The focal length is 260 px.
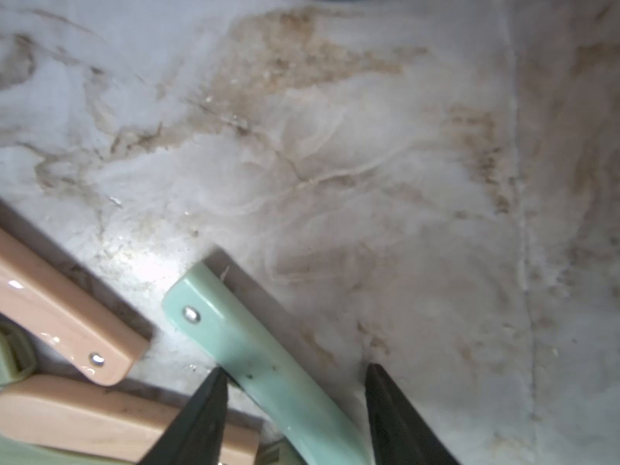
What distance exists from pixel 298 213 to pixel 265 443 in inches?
3.47

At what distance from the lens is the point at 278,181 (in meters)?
0.083

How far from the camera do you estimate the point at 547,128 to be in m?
0.080

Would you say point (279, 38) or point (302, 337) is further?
point (302, 337)

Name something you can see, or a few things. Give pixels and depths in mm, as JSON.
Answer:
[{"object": "mint teal knife", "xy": [238, 342], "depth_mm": 83}]

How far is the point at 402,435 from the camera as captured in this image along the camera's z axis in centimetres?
6.7

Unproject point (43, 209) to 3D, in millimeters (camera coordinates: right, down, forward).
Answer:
(-91, -7, 85)

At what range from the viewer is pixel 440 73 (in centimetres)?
7.6

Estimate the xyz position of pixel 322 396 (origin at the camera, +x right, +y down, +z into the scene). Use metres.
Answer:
(0.004, 0.053, 0.091)

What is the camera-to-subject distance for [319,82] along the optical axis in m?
0.077

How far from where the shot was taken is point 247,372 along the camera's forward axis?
0.281 feet

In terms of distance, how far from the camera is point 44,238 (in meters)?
0.087

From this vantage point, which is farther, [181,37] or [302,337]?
[302,337]

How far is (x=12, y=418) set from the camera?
0.090 meters

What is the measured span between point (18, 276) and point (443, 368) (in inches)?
5.75

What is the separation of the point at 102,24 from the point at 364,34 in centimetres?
7.6

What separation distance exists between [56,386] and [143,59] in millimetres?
112
